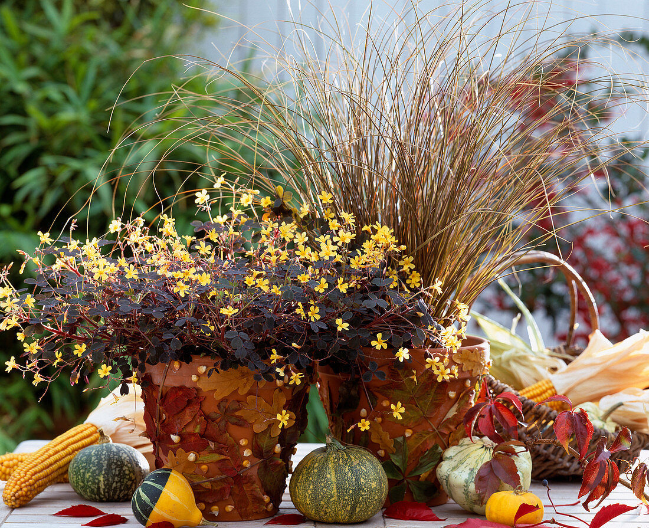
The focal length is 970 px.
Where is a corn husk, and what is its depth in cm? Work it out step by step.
Position in the image: (517, 350)
Edges: (498, 280), (536, 381)
Apparent size = √((536 - 498)² + (381 - 280)²) = 108 px
Physical size ≈ 15.2 cm
Depth = focal length × physical size / apparent size = 970 × 15.2 / 108 = 136.5 cm
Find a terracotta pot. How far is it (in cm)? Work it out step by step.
Position in the image: (416, 415)
Edges: (356, 444), (487, 353)
Apparent size = √((487 - 356)² + (444 - 353)²) = 160 px
Physical size ≈ 17.8 cm
Depth = focal length × physical size / apparent size = 970 × 17.8 / 160 = 107.9 cm
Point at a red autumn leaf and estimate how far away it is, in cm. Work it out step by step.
Position in the image: (410, 512)
Edges: (384, 509), (443, 520)
Apparent size = √((443 - 384)² + (520 - 509)²) = 60 px
Physical size ≈ 6.5 cm
Depth = focal length × physical size / apparent size = 970 × 6.5 / 60 = 105.1 cm
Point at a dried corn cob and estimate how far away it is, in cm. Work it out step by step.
Position in the image: (542, 393)
Edges: (525, 387), (564, 404)
Apparent size = √((564 - 525)² + (404 - 387)²) = 43 px
Physical size ≈ 5.5 cm
Depth = focal length × physical size / apparent size = 970 × 5.5 / 43 = 124.1 cm
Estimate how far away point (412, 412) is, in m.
1.074
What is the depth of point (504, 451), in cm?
105.0
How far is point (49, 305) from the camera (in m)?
1.015
